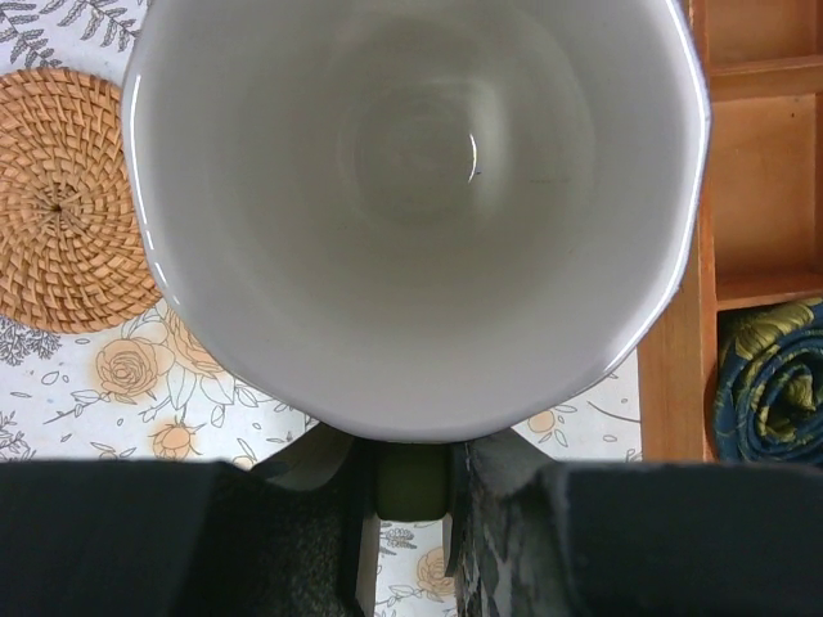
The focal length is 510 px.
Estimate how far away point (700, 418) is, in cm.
19.2
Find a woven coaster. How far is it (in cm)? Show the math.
Location: (75, 275)
Edges: (80, 73), (80, 332)
Apparent size = 332 - 73 = 259 px
Physical size ≈ 10.5 cm
Depth = focal length * physical size / apparent size = 510 * 10.5 / 259 = 20.7 cm
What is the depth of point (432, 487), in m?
0.10
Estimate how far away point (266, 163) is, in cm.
8.4
